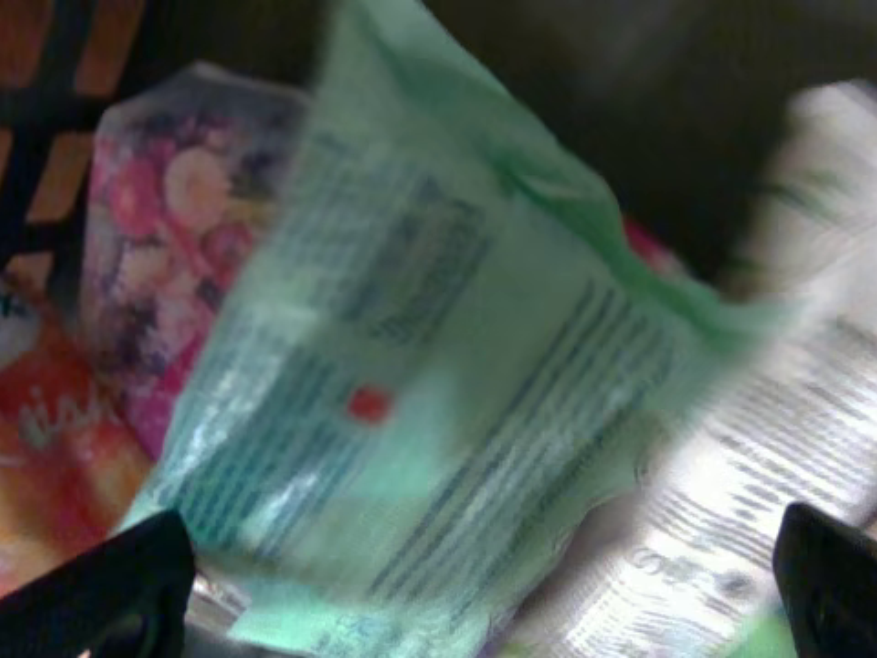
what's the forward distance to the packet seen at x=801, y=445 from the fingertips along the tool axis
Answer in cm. In the pointing direction, the distance still to close between the jaws and the packet seen at x=801, y=445 is 4.1 cm.
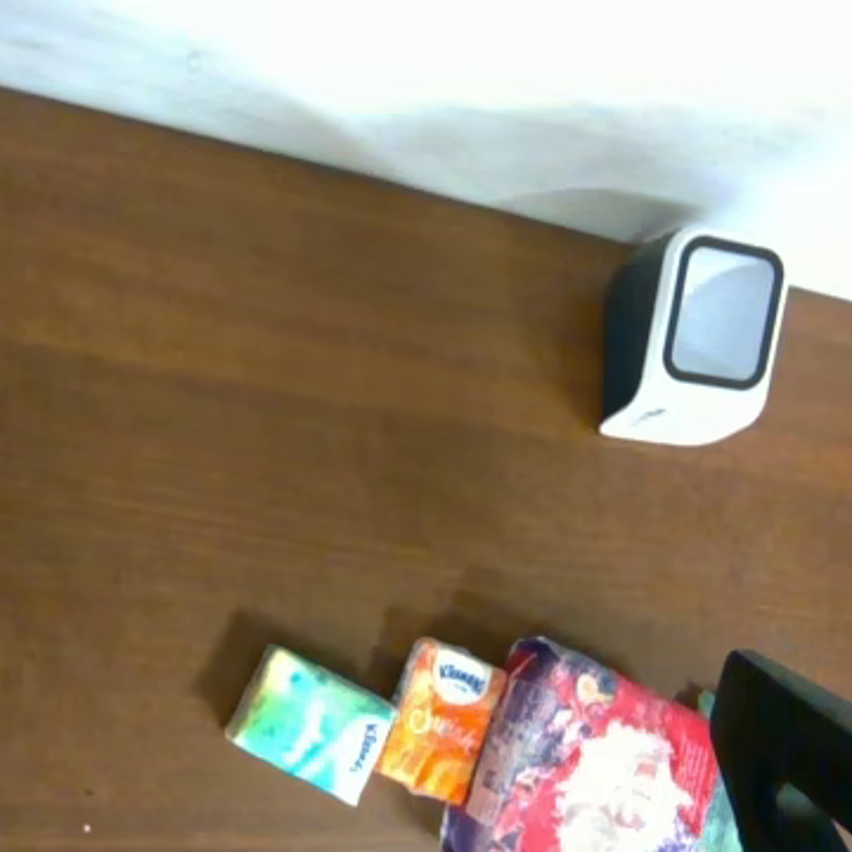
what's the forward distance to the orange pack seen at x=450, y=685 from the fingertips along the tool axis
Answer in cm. In the pointing direction, the distance still to close between the jaws and the orange pack seen at x=450, y=685 is 24.6 cm.
